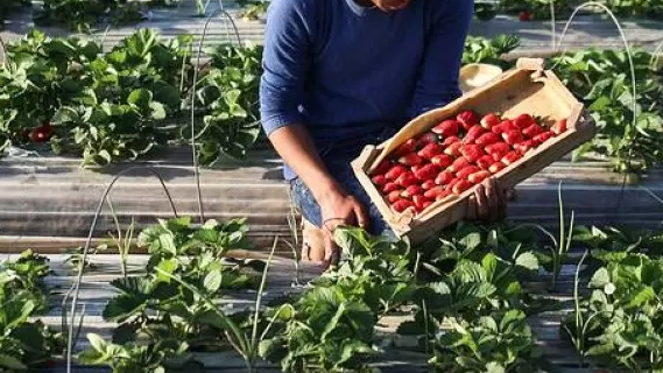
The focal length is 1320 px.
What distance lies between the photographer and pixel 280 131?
153 inches

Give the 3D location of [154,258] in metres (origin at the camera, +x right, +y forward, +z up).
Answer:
(-0.48, 3.62, -0.19)

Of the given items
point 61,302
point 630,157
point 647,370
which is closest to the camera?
point 647,370

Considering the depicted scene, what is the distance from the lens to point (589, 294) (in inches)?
148

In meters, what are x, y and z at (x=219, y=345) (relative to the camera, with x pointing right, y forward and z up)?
(-0.29, 3.45, -0.41)

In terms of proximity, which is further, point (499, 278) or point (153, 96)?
point (153, 96)

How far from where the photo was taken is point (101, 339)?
331 cm

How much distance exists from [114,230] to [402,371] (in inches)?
55.4

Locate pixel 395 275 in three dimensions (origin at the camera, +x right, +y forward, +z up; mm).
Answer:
(170, 3503, -236)

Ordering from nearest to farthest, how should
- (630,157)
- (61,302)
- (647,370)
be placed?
(647,370) < (61,302) < (630,157)

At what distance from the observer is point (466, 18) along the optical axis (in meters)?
3.92

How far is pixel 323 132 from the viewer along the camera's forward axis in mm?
4124

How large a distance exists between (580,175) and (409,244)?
1175 millimetres

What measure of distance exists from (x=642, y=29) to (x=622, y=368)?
3099 millimetres

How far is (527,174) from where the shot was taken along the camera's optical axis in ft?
12.0

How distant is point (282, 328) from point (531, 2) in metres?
3.18

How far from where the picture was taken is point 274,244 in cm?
391

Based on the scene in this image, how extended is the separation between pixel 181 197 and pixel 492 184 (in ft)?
4.28

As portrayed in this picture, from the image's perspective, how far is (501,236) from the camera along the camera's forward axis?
12.1 ft

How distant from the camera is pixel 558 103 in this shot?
3.83m

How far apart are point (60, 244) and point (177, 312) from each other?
1.06 meters

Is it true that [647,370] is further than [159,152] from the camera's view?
No
